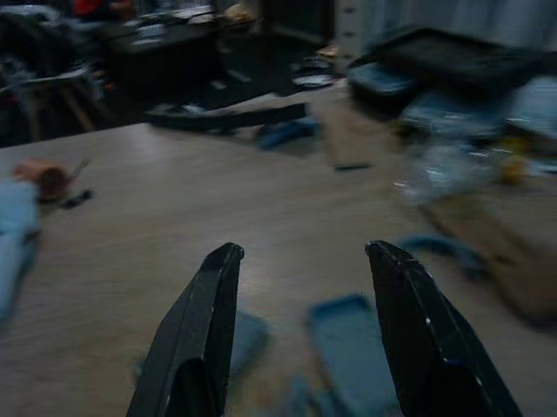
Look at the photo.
Measured from the camera, the spot at pixel (511,279) is twenty-five centimetres away.
Of the spot at pixel (441,322) and the spot at pixel (234,138), the lower depth value goes to the spot at pixel (441,322).
The spot at pixel (426,238) appears at a camera distance of twenty-nine centimetres.
The depth of the spot at pixel (320,167) is forty centimetres.
The scene depth at the spot at pixel (452,248) is twenty-eight centimetres.
From the spot at pixel (426,238) to the spot at pixel (106,265) it is twenty-seven centimetres.
The camera's distance to the spot at pixel (106,265) comes out to thirty-one centimetres.
